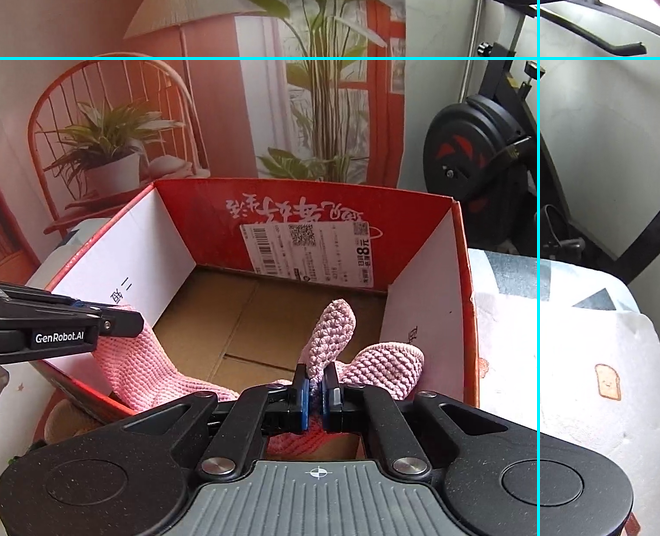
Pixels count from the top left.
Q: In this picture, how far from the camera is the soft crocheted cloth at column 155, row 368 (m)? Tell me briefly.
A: 0.191 meters, roughly.
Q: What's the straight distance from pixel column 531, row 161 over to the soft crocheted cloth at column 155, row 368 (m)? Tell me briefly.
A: They're about 0.880 meters apart.
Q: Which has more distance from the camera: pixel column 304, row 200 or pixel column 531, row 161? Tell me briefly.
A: Pixel column 531, row 161 is more distant.
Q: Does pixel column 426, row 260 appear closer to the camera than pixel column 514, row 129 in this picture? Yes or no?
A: yes
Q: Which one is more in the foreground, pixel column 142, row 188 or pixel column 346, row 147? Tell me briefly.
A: Pretty sure it's pixel column 142, row 188.
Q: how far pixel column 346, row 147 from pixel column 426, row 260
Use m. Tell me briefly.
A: That's roughly 0.588 meters.
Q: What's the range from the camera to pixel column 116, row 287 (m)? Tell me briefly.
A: Somewhere near 0.259 meters.
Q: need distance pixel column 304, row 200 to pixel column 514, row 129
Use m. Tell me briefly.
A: Estimated: 0.723 meters.
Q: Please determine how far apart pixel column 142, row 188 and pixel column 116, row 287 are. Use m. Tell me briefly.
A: Around 0.504 meters, point to point.
